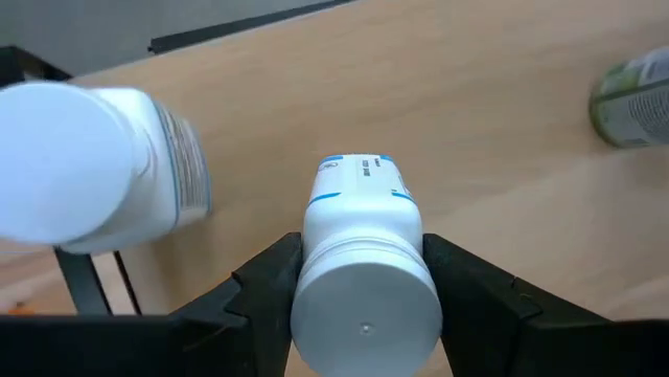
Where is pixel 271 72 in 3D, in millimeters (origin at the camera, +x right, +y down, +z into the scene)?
(-32, -59, 168)

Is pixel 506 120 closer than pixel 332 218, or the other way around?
pixel 332 218

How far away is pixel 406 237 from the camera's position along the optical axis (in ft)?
0.317

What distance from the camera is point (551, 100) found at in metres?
0.184

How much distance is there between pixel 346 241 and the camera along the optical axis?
8.6cm

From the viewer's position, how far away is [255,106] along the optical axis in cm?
16.8

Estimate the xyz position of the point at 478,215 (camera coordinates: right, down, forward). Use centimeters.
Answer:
(7.7, 1.3, 18.3)

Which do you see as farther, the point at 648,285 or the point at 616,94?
the point at 648,285

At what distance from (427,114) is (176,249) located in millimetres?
145

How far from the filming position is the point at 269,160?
0.170 metres

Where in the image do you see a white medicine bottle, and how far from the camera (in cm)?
(361,226), 9.4 cm

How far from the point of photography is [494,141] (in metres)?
0.181

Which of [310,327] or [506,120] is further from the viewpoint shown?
[506,120]

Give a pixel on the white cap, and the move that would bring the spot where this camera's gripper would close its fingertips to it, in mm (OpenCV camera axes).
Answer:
(366, 313), offset (-3, 10, -29)

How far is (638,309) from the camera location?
0.196 m

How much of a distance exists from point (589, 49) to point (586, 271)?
0.407 ft

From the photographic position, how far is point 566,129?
18.6 cm

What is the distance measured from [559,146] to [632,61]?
5.2 cm

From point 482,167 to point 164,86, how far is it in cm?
16.7
